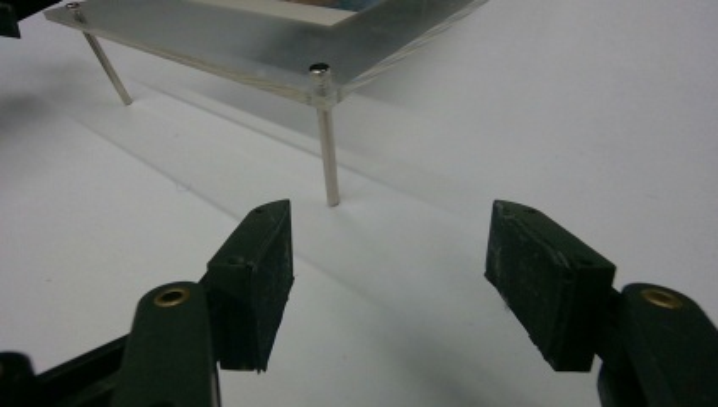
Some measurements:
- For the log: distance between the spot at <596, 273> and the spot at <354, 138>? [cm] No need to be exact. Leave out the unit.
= 16
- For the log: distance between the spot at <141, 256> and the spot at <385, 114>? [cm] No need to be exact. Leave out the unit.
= 16
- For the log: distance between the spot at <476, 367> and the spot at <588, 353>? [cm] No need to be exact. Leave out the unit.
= 7
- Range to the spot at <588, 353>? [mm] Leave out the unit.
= 72
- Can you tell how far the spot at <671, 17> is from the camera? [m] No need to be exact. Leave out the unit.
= 0.23
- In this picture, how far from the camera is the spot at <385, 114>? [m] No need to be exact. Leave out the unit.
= 0.22
